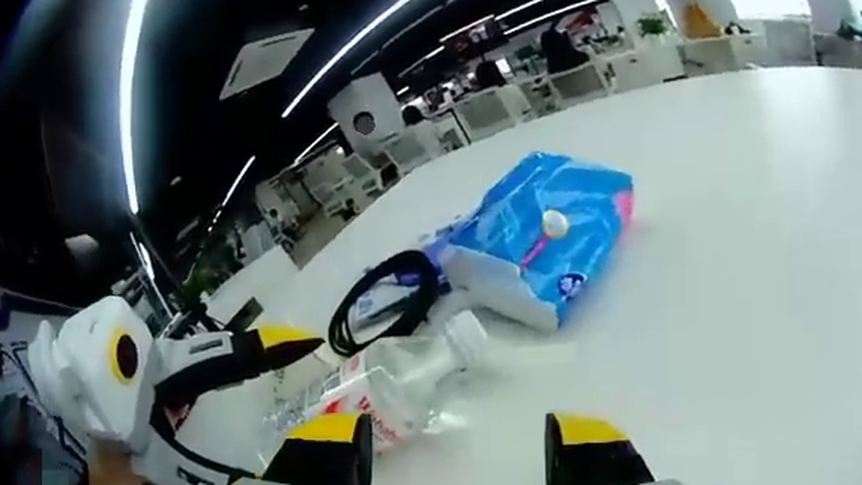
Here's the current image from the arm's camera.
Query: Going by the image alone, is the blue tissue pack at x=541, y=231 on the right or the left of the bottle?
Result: right
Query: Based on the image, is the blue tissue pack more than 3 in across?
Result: yes
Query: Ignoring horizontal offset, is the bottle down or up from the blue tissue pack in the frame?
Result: down
